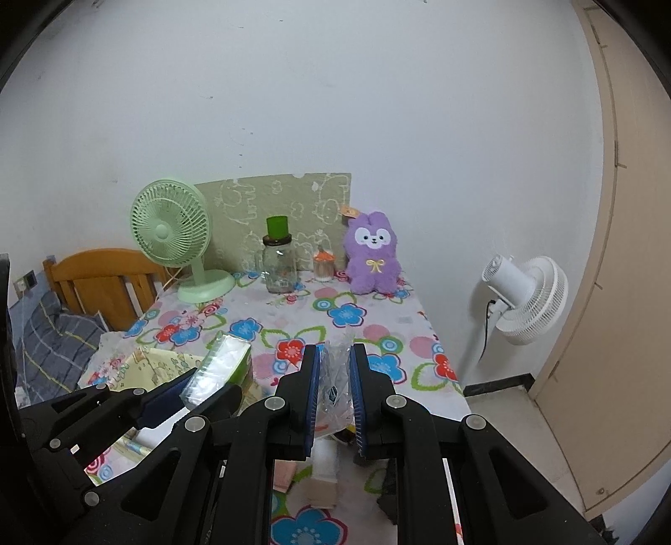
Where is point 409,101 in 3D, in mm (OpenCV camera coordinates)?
(202, -497, 538)

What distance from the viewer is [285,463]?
0.256m

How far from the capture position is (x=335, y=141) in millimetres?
600

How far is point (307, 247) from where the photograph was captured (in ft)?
2.424

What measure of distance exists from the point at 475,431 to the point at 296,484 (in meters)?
0.275

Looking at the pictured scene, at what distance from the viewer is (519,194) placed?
2.120ft

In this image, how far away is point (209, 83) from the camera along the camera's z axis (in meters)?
0.490

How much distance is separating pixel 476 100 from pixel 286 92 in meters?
0.538

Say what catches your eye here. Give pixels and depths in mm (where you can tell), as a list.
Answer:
- tissue pack (227,356): 143 mm
- crinkly clear plastic packet (334,377)
- white fan (524,298): 592 mm

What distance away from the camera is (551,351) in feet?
3.046

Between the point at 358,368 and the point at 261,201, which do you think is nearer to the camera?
the point at 358,368

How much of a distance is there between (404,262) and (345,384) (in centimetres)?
68.4

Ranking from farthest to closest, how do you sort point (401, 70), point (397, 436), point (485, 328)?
point (485, 328) > point (401, 70) > point (397, 436)

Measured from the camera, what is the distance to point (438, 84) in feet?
1.656

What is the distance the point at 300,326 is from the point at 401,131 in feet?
1.830

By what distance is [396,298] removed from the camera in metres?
0.615

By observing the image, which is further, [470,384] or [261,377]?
[470,384]

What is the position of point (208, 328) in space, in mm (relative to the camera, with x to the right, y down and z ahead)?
(-272, 89, 513)
